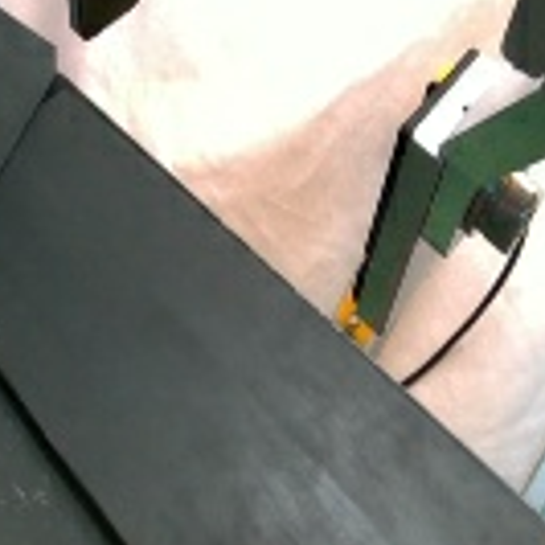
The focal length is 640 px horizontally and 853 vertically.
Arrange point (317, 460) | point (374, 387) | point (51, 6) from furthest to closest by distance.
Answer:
point (51, 6), point (374, 387), point (317, 460)

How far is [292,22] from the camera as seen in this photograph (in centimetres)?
64.4

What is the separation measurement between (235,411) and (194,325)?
6.4cm

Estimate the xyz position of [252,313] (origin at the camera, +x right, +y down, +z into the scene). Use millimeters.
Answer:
(-17, 23, 492)

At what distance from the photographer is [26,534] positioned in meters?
0.349

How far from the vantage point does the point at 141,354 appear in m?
0.460

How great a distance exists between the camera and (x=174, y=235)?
0.526m

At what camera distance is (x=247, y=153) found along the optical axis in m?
0.635

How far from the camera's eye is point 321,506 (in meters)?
0.417

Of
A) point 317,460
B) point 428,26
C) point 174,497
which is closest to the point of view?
point 174,497

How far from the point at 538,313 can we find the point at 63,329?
0.374 metres

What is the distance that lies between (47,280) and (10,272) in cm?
3.1

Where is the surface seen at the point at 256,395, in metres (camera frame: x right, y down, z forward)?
(-0.012, 0.065, 0.454)

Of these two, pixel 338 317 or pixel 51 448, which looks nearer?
pixel 51 448

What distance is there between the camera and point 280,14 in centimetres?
65.4

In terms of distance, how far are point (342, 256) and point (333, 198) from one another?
0.040m

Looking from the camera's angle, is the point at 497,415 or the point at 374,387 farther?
the point at 497,415

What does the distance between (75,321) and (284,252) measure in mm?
219

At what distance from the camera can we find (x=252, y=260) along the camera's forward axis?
52.2 cm

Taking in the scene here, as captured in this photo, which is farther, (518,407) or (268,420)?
(518,407)

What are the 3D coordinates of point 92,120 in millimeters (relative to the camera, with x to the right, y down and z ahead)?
(-172, -109, 596)

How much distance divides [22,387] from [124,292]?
0.311ft

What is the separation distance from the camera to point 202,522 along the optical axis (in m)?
0.401
